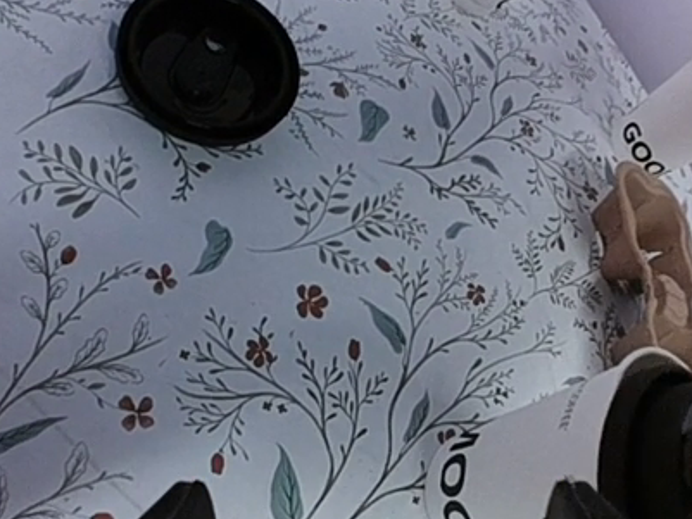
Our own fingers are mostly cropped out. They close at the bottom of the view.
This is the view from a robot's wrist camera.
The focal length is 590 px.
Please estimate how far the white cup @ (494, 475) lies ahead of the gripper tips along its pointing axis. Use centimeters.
8.2 cm

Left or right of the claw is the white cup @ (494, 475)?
right

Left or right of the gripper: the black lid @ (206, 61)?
left

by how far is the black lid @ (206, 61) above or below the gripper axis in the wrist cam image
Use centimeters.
up by 3.9 cm

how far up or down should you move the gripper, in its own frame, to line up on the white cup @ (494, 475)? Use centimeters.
down by 9.1 cm

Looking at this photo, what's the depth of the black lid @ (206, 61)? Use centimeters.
27.0 cm

